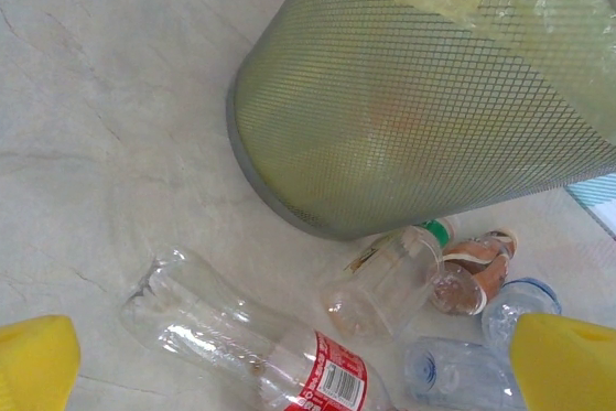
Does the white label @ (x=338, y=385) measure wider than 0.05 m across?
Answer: no
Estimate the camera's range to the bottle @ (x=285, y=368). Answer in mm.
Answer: 279 mm
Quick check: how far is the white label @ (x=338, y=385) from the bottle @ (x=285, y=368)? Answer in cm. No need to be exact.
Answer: 4 cm
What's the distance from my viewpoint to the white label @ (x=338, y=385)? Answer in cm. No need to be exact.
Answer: 28 cm
